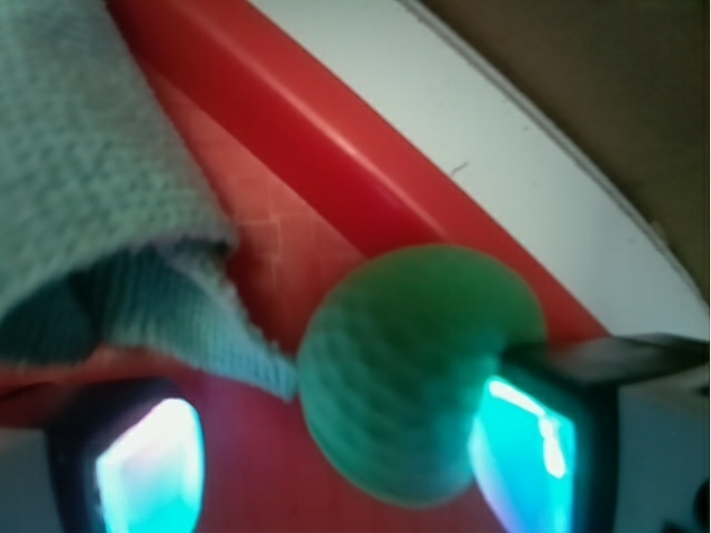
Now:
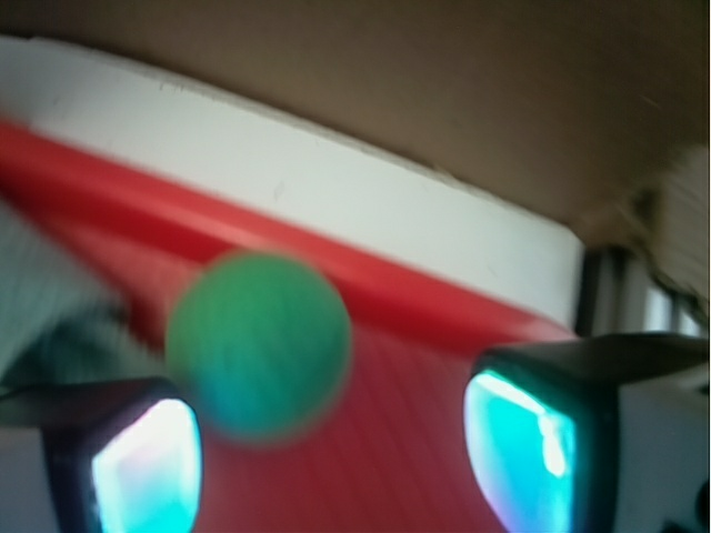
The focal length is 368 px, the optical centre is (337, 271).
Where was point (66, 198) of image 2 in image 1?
[202, 69]
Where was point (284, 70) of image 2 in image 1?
[542, 19]
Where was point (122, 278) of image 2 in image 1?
[231, 203]
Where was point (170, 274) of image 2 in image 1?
[292, 224]
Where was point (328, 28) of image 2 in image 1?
out of view
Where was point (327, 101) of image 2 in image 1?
[573, 81]
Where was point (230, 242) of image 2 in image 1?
[403, 217]
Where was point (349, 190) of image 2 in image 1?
[545, 206]
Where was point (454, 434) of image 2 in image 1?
out of view
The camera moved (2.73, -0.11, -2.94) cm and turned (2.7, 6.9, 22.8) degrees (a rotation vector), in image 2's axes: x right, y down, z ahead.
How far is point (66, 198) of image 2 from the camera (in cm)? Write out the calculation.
Match in image 1: (202, 69)
Lens distortion: too large to triangulate
Depth: about 9.4 cm
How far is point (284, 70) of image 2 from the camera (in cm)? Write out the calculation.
Match in image 1: (542, 19)
Lens distortion: too large to triangulate
Depth: about 10.9 cm
